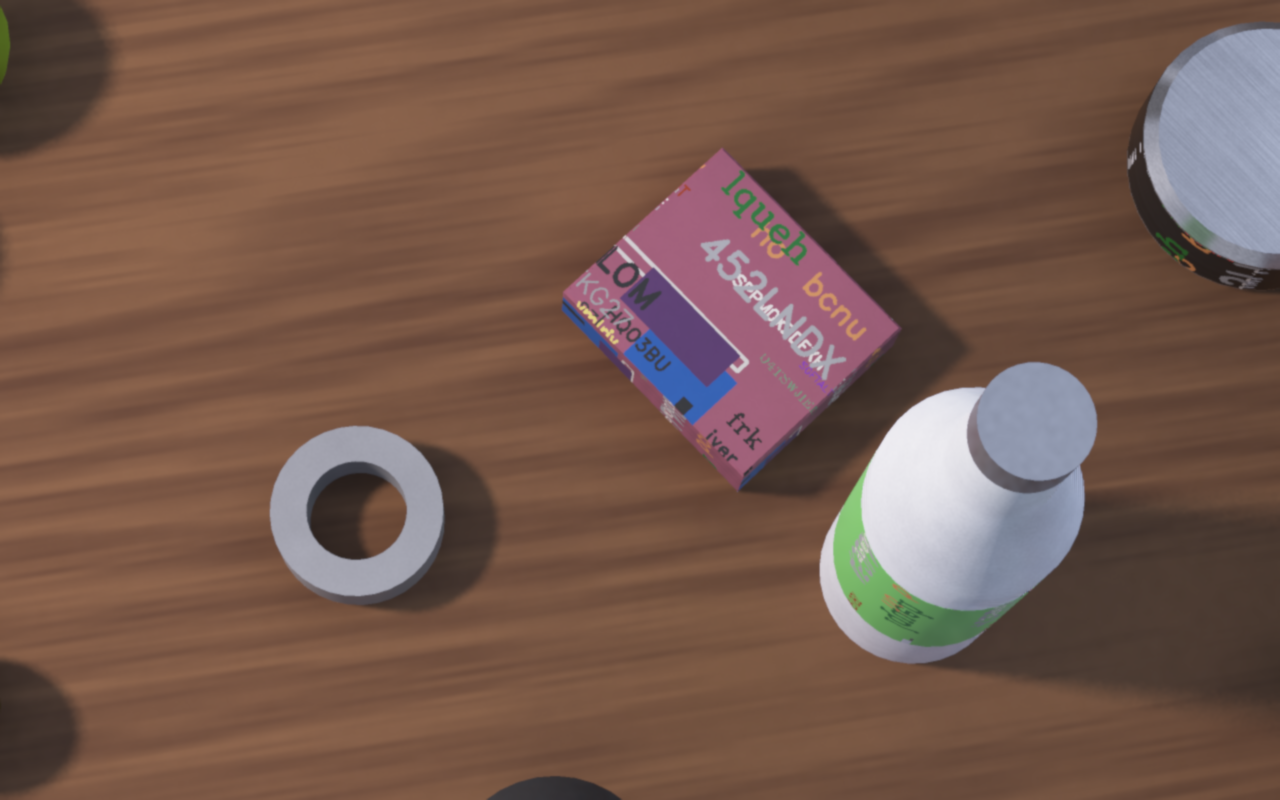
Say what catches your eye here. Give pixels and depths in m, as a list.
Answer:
- bottle (960, 513): 0.765 m

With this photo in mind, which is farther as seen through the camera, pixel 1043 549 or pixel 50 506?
pixel 50 506

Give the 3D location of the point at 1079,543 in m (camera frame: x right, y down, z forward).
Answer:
(0.144, 0.047, 0.943)

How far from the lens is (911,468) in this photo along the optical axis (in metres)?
0.781

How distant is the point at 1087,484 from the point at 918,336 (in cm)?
7.4

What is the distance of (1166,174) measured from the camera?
93.5 cm

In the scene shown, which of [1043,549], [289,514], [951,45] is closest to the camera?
[1043,549]

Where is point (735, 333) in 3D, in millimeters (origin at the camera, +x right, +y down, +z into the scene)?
(31, -21, 927)

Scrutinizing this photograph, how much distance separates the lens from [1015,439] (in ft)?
2.335

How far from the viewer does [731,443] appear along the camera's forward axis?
91.9 cm

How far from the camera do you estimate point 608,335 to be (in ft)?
3.037

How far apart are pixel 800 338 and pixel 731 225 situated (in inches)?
1.72

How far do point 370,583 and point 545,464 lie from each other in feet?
0.238

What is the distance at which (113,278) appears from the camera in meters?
0.948

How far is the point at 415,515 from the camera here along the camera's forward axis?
0.916 m

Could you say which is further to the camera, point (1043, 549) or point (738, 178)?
point (738, 178)

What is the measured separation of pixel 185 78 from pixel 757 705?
283mm

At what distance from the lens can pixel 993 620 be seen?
86.4 centimetres
